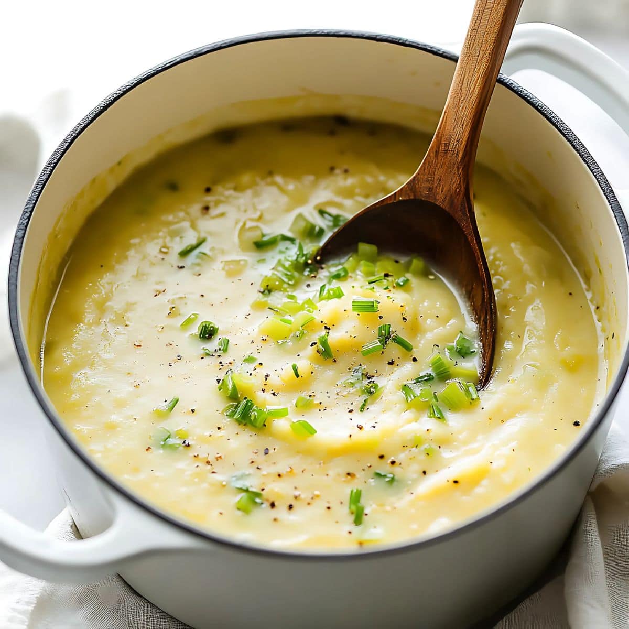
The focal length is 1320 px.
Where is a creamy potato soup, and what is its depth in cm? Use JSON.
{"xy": [310, 343], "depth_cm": 51.5}
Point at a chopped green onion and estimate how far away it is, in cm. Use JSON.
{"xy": [356, 506], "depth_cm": 46.3}
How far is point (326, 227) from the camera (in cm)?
56.8
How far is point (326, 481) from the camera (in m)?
0.474
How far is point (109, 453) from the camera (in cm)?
48.3
